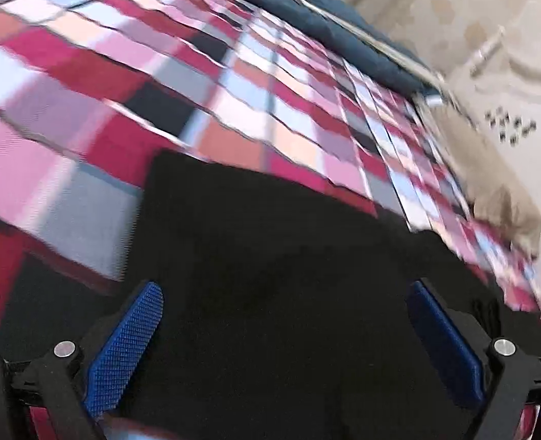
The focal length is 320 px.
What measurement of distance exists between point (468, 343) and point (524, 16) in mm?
1931

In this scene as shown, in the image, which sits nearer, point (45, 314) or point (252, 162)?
point (45, 314)

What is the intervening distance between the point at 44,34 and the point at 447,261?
0.51 meters

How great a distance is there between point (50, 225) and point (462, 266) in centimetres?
41.5

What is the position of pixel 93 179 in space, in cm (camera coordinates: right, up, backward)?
(-11.4, 2.3, -17.7)

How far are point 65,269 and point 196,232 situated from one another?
81 mm

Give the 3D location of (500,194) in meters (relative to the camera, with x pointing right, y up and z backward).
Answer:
(0.563, 0.050, -0.614)

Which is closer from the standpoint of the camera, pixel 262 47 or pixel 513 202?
pixel 262 47

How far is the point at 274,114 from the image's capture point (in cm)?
36.5

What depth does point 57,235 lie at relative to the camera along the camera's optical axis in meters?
0.15

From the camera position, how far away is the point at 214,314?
0.514 ft

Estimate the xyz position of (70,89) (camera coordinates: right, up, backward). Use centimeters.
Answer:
(-16.5, 10.1, -20.1)

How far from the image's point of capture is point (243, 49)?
1.482ft

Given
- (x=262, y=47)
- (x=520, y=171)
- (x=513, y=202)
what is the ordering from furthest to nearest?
(x=520, y=171) > (x=513, y=202) > (x=262, y=47)

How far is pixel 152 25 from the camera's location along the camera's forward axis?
1.106 ft

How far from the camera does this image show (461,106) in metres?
0.99

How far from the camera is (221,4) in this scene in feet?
1.87

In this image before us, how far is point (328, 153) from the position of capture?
38.2 cm

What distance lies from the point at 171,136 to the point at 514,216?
0.84 metres

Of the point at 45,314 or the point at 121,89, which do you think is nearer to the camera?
the point at 45,314

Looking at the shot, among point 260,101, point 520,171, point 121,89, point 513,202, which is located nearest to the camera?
point 121,89

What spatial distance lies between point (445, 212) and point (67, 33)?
2.110 ft

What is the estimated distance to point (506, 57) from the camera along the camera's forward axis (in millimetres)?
1077
